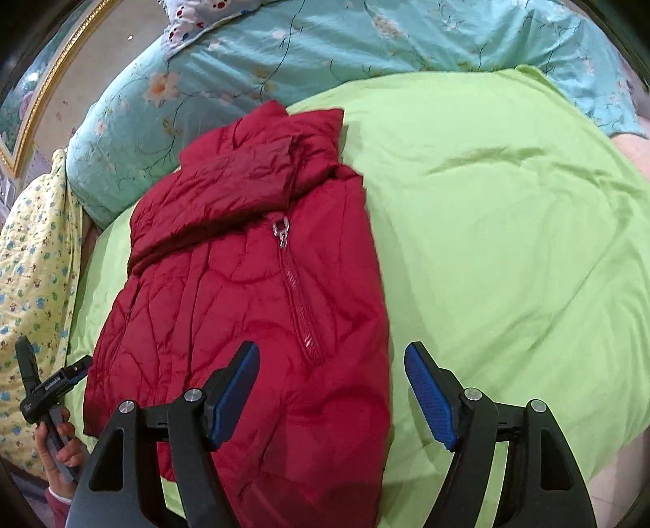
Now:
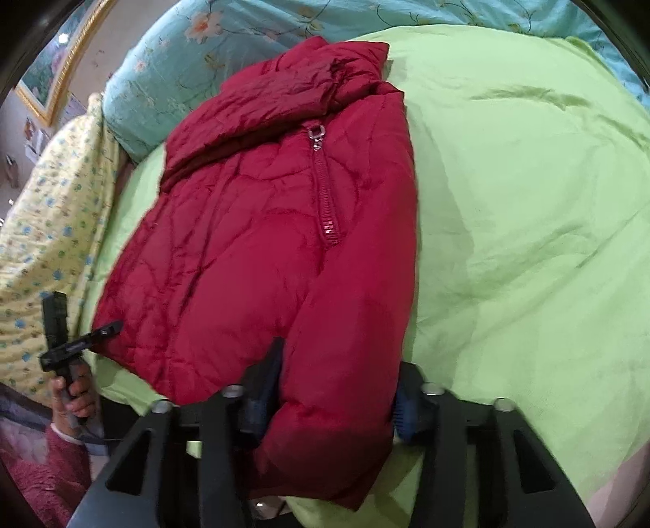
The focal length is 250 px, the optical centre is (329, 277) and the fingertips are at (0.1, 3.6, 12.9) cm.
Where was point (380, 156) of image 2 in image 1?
[353, 285]
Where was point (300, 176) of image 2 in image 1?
[272, 282]
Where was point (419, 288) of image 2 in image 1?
[393, 399]
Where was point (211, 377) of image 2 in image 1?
[229, 476]
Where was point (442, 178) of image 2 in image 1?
[406, 283]
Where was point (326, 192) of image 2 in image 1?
[301, 304]
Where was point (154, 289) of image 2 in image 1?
[144, 384]
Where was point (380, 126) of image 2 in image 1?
[347, 237]
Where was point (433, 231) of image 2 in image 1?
[401, 341]
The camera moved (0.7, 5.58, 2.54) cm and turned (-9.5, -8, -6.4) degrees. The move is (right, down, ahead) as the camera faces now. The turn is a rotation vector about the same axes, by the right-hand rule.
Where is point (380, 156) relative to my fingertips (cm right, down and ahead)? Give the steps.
Match in image 1: (353, 285)
Lens distortion: too large to triangulate
Depth by eye ≈ 15.3 cm
Right of the camera ≈ 3.4 cm
Down from the camera ≈ -8.3 cm
From the fingertips = (right, down, depth) - fingertips = (3.4, -8.3, 15.3) - (0.1, 3.6, 12.9) = (3.3, -11.9, 2.4) cm
If I closed now, would that point be between the fingertips? no
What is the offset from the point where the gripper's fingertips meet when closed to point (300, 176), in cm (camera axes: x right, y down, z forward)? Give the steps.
Match in image 1: (272, 282)
Lens distortion: too large to triangulate
Depth by eye ≈ 21.5 cm
Right of the camera ≈ -2.7 cm
Down from the camera ≈ -9.3 cm
From the fingertips = (right, down, depth) - fingertips = (-2.7, -9.3, 21.5) - (0.1, 3.6, 12.9) = (-2.8, -12.9, 8.6) cm
If I closed now, would that point be between the fingertips? no
